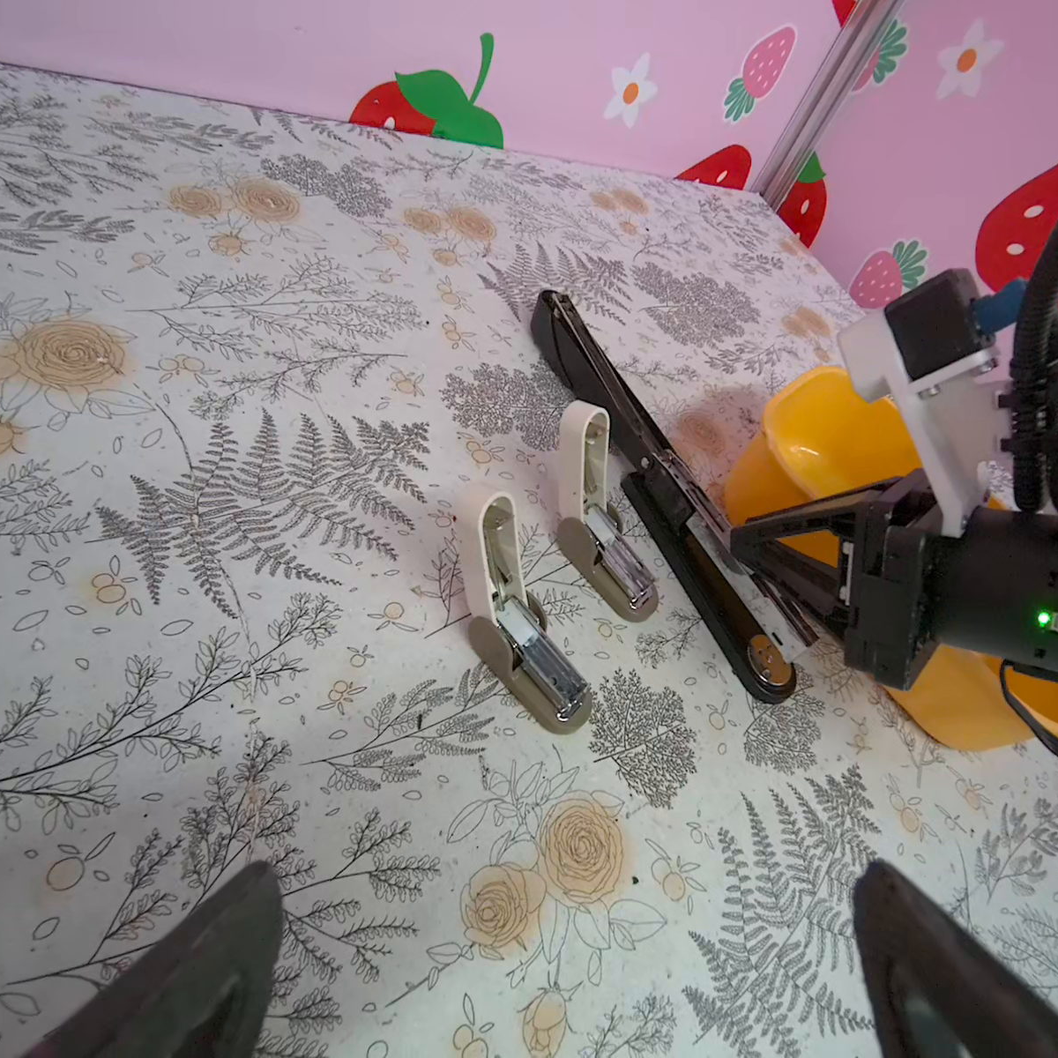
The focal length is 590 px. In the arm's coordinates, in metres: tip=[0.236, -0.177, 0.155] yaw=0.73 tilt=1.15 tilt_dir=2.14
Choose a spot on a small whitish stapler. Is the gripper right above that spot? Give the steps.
Small whitish stapler: pixel (588, 531)
Spot straight below the gripper: (419, 980)
Offset right in the picture ≈ 0.057 m
Offset up in the picture ≈ 0.181 m
Picture right, in the arm's axes = (cos(yaw), sin(yaw)) = (cos(0.73), sin(0.73)) = (0.745, 0.667)
Picture up, in the arm's axes = (-sin(yaw), cos(yaw)) = (-0.667, 0.745)
Move = offset right × picture right + offset up × picture up = 0.057 × (0.745, 0.667) + 0.181 × (-0.667, 0.745) = (-0.078, 0.173) m
Target = tip + move = (0.236, -0.177) + (-0.078, 0.173) = (0.158, -0.004) m
Distance to move = √((-0.078)² + 0.173²) = 0.190 m
Lined up (within 0.02 m)? 0.190 ≥ 0.02, so no
